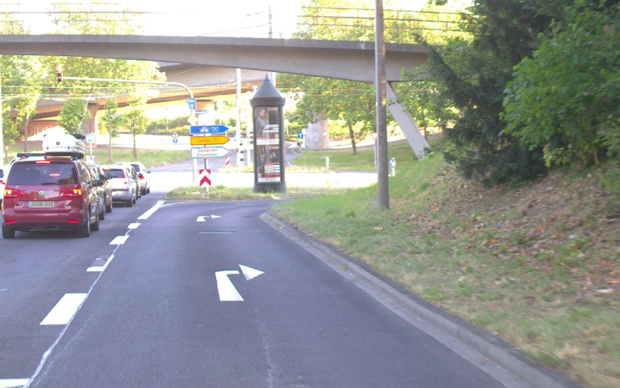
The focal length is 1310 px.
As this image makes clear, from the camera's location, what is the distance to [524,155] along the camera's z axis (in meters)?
23.9

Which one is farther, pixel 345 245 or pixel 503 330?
pixel 345 245

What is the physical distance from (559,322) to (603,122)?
31.3 ft

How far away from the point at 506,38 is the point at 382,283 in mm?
9440

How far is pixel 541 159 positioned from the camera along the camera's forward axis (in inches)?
937

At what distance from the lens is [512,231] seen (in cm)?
1885

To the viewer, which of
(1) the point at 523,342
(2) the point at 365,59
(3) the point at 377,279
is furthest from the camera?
(2) the point at 365,59

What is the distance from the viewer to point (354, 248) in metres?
19.6

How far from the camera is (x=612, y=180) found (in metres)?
19.1

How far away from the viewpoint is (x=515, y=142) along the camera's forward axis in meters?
24.0

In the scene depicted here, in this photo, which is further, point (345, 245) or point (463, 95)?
point (463, 95)

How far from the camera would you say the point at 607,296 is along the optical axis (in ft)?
40.2

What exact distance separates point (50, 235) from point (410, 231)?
7.78m

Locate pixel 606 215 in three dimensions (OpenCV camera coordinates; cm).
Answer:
(394, 28, 1743)

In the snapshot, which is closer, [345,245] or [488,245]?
[488,245]

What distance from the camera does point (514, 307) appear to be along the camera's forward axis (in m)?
12.0

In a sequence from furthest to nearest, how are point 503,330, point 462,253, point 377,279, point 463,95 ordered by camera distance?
point 463,95 → point 462,253 → point 377,279 → point 503,330

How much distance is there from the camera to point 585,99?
18450mm

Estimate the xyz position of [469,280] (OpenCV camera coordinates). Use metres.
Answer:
(1.76, 0.94, 14.47)

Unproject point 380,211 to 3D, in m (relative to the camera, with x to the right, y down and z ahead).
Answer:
(1.58, 0.38, 29.41)

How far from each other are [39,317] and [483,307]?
4.29 m

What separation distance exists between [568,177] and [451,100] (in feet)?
15.4

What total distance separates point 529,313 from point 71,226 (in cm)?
1625
